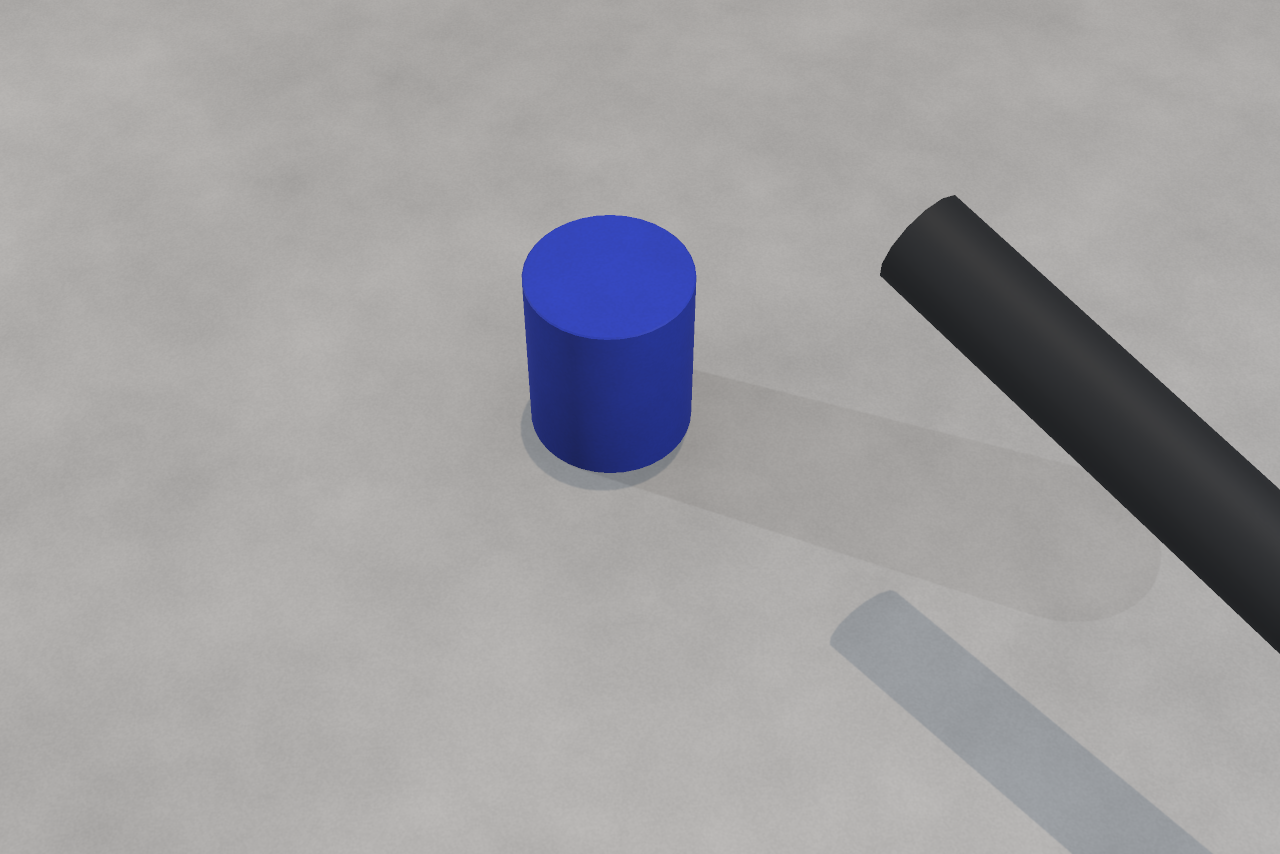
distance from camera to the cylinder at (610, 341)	42 cm
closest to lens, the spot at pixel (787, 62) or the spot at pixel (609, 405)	the spot at pixel (609, 405)
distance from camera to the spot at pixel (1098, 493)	45 cm
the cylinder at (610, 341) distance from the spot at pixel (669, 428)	4 cm
